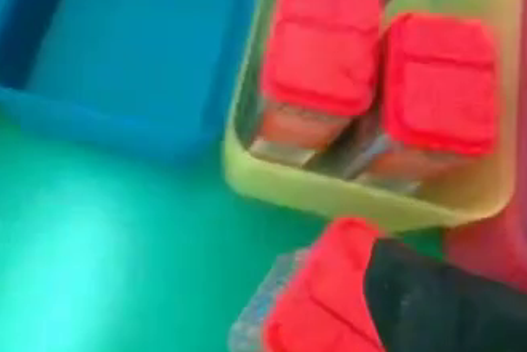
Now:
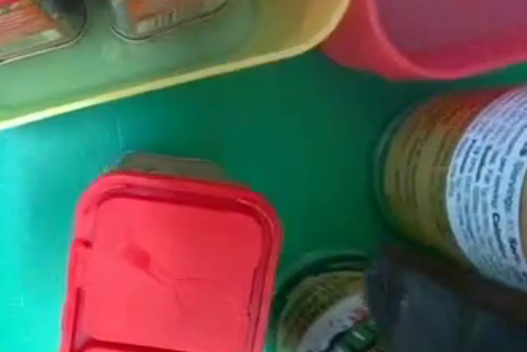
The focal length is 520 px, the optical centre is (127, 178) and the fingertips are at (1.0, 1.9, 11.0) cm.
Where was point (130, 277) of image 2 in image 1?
[344, 270]
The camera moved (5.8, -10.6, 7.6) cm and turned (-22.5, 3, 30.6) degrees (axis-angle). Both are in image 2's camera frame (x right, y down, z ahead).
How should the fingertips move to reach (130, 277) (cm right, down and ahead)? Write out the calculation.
In image 1: (344, 270)
Lens distortion: small
Without the rotation = (344, 270) rotated by (22.5, -3, -30.6) degrees = (286, -49)
Disparity in y = -49 - 277 = -326 px
Pixels from centre = -49 - 178 = -227 px
Depth = (focal length * move down - pixels from centre * move ahead) / disparity = (520 * (-10.6) - (-227) * 7.6) / (-326) = (-5512 - (-1725.2)) / (-326) = -3786.8 / (-326) = 11.6 cm
Right of the camera = (x - centre x) * depth / focal length = (130 - 127) * 11.6 / 520 = 0.1 cm
Down from the camera = (y - centre y) * depth / focal length = (277 - 178) * 11.6 / 520 = 2.2 cm
Offset = (right, down, depth) - fingertips = (0.1, 2.2, 11.6) - (1.0, 1.9, 11.0) = (-0.9, 0.3, 0.6) cm
Between the fingers? yes
